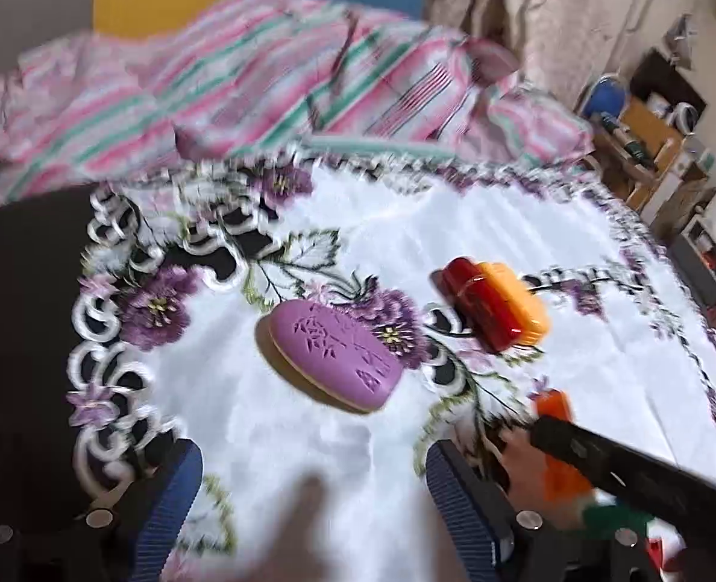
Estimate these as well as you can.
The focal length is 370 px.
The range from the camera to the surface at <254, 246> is 9.5 inches.
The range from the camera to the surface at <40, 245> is 8.0 inches.
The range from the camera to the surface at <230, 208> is 10.2 inches.
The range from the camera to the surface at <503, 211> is 14.8 inches.
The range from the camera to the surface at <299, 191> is 11.7 inches.
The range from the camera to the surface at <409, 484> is 6.5 inches.
